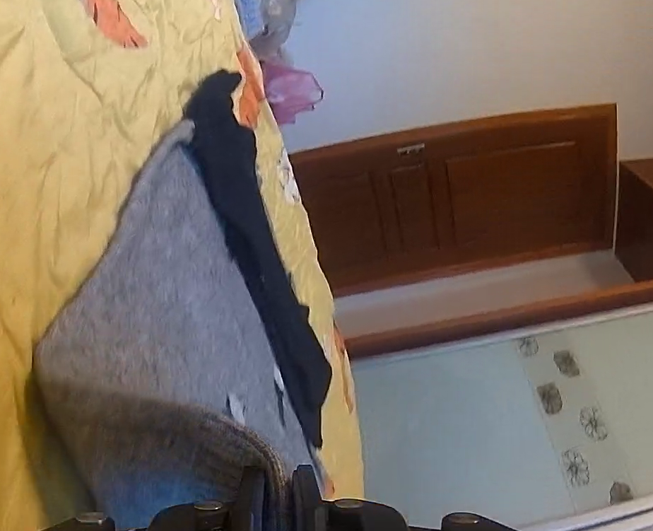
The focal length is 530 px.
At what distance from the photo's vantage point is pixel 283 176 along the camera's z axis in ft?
2.676

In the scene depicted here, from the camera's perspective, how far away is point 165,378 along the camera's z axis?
275 mm

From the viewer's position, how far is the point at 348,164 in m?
2.654

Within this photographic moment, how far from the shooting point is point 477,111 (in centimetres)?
254.5

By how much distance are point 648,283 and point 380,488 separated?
4.221 feet

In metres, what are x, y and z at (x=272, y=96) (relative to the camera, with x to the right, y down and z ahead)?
(-0.215, -0.722, 2.161)

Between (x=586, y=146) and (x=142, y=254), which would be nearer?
(x=142, y=254)

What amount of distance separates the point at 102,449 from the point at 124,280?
0.111 metres

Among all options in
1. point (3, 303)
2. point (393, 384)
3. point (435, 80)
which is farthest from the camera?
point (435, 80)

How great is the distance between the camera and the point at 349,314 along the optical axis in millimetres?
2991

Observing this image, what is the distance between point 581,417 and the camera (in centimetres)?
143.0

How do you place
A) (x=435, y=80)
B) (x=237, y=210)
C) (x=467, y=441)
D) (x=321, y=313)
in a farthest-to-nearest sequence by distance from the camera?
(x=435, y=80)
(x=467, y=441)
(x=321, y=313)
(x=237, y=210)

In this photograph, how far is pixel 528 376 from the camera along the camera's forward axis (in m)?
1.616

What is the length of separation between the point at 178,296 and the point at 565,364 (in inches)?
63.01

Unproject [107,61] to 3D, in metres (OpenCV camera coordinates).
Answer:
(-0.126, -0.127, 0.282)

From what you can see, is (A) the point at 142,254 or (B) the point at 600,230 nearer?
(A) the point at 142,254

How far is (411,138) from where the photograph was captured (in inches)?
102.29

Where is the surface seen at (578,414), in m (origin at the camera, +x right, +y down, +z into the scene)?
(0.782, 0.423, 1.443)

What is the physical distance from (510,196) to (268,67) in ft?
4.813

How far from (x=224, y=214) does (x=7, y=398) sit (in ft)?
1.002

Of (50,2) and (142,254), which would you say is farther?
(142,254)

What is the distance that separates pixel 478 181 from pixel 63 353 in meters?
2.745

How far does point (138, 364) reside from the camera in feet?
0.815
